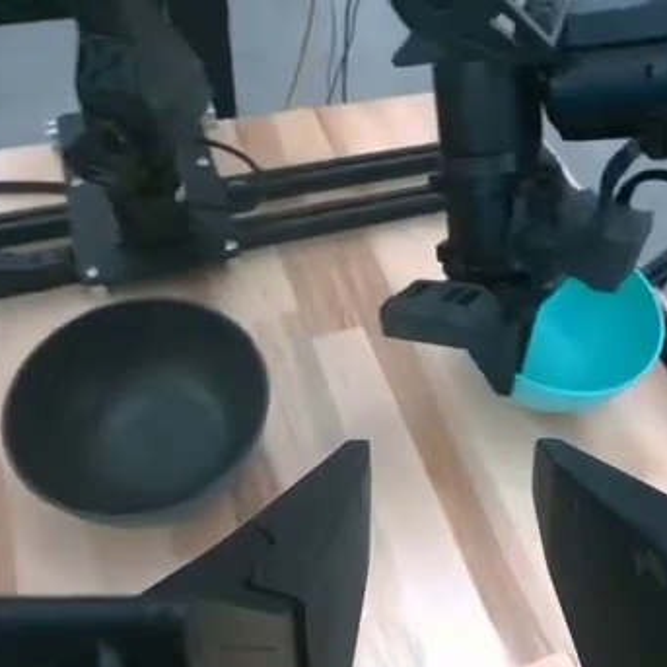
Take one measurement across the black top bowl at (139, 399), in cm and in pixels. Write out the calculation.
Actual size ~ 14.8 cm
Edges: (23, 479), (245, 336)
Size in pixels = sqrt((245 - 23)**2 + (479 - 336)**2) = 264 px
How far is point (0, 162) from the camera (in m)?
0.56
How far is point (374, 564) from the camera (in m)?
0.41
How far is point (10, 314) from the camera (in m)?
0.48
